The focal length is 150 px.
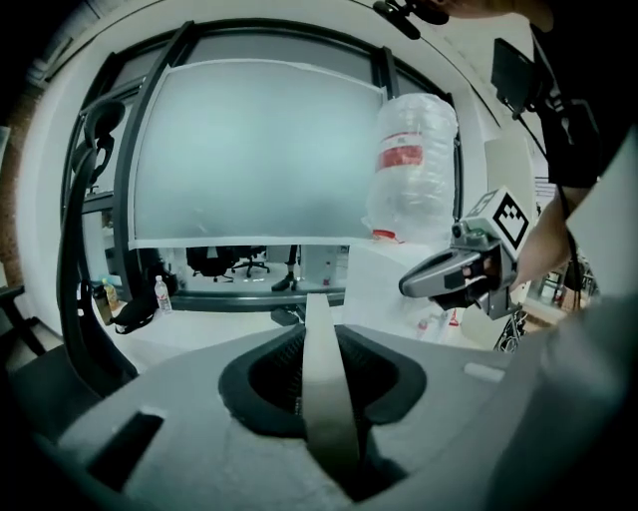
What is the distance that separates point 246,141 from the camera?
669mm

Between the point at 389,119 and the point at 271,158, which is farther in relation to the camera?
the point at 271,158

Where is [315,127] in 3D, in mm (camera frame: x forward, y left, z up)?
(747, 19, 753)

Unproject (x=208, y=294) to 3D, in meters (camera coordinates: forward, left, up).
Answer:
(0.837, 0.718, -0.276)

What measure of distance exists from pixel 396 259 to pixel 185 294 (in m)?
1.173

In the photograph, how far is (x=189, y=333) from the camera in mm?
541

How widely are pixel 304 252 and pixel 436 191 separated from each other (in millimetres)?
1010

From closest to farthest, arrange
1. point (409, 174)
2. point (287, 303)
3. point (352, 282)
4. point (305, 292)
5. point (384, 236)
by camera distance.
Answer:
1. point (409, 174)
2. point (384, 236)
3. point (352, 282)
4. point (287, 303)
5. point (305, 292)

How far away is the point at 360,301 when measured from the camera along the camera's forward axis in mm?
478

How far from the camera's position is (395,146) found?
0.343 m

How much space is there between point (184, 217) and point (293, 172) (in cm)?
66.6

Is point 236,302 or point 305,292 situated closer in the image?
point 236,302

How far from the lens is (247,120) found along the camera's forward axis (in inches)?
25.03

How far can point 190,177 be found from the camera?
2.051 ft

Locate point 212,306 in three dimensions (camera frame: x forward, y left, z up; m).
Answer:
(0.754, 0.626, -0.321)

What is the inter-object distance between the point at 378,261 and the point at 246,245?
2.300ft

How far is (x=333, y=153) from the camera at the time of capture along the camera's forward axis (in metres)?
0.813

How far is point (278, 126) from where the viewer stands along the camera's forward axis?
2.271ft

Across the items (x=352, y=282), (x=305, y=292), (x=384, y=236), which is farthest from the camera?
(x=305, y=292)

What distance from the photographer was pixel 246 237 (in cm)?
78.7

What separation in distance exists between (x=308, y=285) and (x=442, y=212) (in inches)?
39.71

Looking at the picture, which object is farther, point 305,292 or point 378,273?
point 305,292

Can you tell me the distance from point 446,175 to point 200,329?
114.9cm
